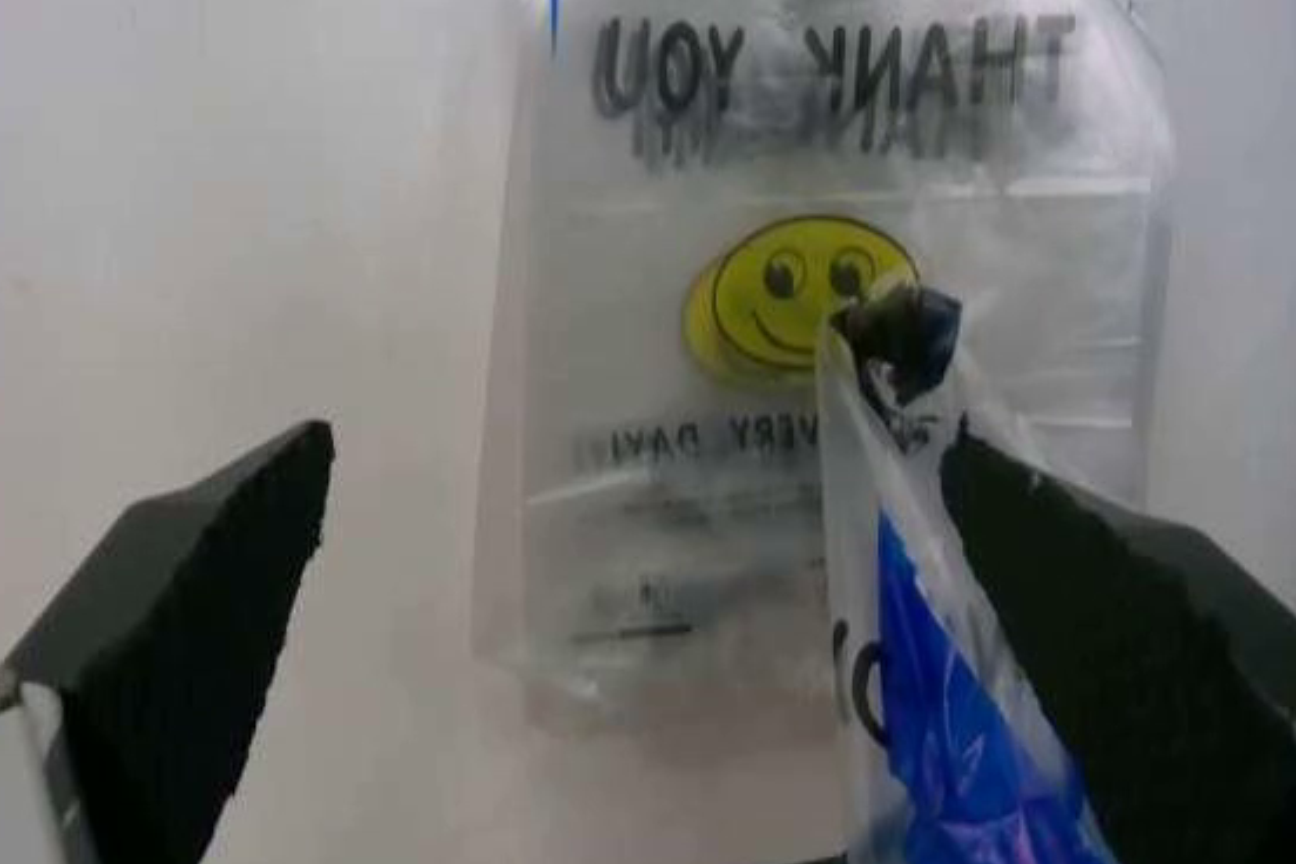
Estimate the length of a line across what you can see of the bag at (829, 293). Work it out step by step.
Real size ≈ 32.8 cm
Edge pixels: (503, 275), (1157, 313)
Size in pixels = √((1157 - 503)² + (313 - 275)²) = 655 px
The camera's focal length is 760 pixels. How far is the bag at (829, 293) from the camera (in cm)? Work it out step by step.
Distance = focal length × real size / size in pixels = 760 × 32.8 / 655 = 38.1 cm
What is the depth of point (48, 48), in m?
0.338
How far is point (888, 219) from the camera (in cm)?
38.9
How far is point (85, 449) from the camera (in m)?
0.383
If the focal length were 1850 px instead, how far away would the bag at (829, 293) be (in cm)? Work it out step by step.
Distance = focal length × real size / size in pixels = 1850 × 32.8 / 655 = 92.6 cm
